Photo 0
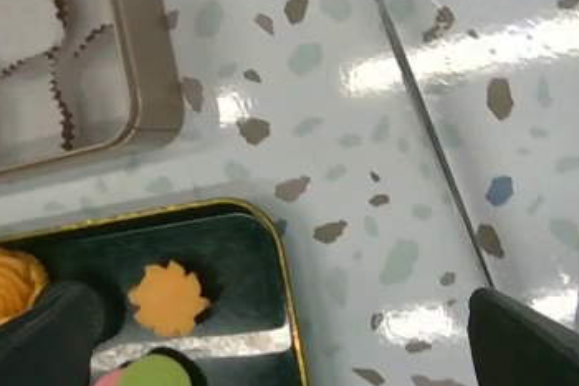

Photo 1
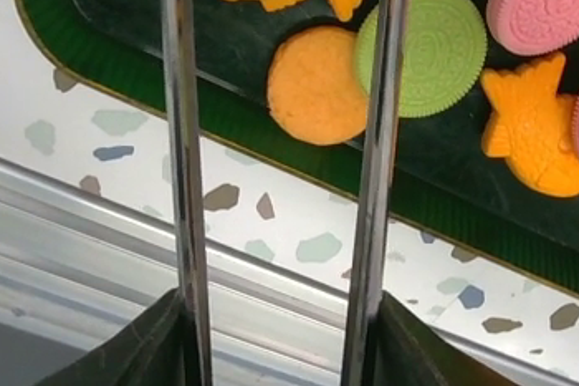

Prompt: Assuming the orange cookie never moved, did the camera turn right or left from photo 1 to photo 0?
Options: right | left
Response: right

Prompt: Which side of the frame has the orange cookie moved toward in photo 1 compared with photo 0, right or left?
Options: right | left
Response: right

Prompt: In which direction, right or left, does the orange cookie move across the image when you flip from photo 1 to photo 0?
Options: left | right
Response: left

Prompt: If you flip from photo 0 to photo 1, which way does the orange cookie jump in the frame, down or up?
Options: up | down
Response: up

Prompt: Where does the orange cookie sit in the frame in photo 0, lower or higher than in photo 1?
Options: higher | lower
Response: lower

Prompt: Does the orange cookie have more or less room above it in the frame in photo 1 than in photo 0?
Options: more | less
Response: less

